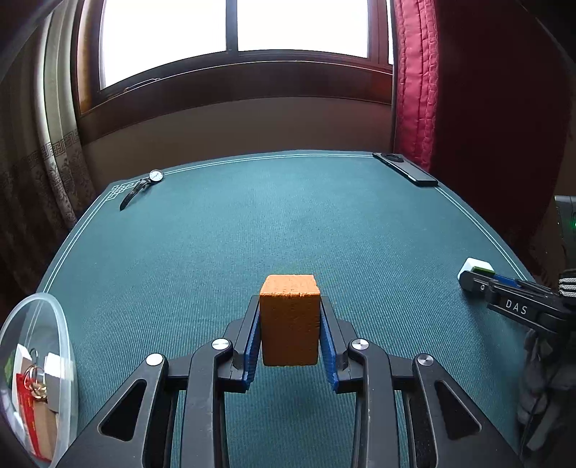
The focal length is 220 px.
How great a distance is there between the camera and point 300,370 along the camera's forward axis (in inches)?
5.52

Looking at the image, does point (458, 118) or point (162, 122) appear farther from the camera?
point (162, 122)

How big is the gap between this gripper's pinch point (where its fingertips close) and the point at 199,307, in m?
0.094

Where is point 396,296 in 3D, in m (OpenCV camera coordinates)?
(0.102, 0.050, 0.187)

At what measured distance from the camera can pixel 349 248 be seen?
23.7 cm

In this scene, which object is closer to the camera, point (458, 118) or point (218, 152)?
point (458, 118)

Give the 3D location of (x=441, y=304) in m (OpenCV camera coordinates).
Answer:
(0.154, 0.060, 0.176)

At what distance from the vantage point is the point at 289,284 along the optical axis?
111 millimetres

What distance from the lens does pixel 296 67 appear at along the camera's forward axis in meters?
0.483

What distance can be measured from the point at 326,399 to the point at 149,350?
0.145 metres

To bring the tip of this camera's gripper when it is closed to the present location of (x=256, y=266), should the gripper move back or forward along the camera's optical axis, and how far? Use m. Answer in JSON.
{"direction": "forward", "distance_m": 0.086}

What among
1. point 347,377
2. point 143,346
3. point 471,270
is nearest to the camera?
point 347,377

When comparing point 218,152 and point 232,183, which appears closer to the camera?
point 232,183

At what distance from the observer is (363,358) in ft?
0.224

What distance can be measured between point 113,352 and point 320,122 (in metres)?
0.702

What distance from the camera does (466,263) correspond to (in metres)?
0.184

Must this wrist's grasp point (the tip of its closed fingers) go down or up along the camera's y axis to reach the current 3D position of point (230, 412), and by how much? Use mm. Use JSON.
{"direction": "down", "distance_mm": 80}

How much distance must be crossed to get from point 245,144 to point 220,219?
0.424 meters

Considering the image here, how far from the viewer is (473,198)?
48.3cm

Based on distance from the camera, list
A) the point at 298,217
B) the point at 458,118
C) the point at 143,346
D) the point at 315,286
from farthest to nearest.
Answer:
1. the point at 458,118
2. the point at 298,217
3. the point at 143,346
4. the point at 315,286

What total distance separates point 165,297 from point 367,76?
0.756 metres

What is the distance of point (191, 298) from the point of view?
0.609ft

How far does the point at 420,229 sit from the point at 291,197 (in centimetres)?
19.0

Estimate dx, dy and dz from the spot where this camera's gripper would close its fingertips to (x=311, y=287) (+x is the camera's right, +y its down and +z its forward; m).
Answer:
(0.012, -0.014, -0.024)

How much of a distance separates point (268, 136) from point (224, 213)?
1.374 feet

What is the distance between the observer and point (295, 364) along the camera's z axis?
0.334ft

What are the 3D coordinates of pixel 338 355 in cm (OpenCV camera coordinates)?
(1.8, 4.0, 7.1)
